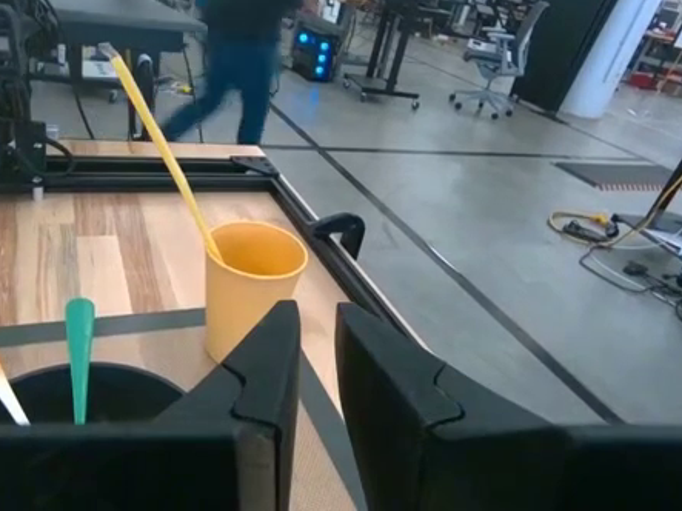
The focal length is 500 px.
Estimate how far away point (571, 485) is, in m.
0.036
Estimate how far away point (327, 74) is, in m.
4.952
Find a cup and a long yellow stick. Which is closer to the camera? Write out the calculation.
Cup: pixel (256, 290), depth ≈ 35.9 cm
Long yellow stick: pixel (162, 140), depth ≈ 31.6 cm
Comparison: 31.6 < 35.9
Answer: long yellow stick
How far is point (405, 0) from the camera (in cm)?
433.7
